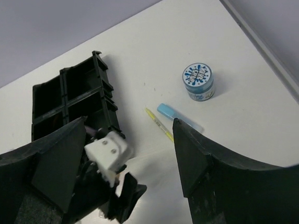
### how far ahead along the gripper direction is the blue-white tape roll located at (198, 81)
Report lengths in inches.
It's 9.1 inches.

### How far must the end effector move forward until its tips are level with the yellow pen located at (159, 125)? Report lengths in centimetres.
About 19.1 centimetres along the axis.

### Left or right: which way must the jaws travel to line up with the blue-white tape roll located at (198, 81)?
Right, that's it.

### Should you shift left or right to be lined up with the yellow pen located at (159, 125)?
Should be right.

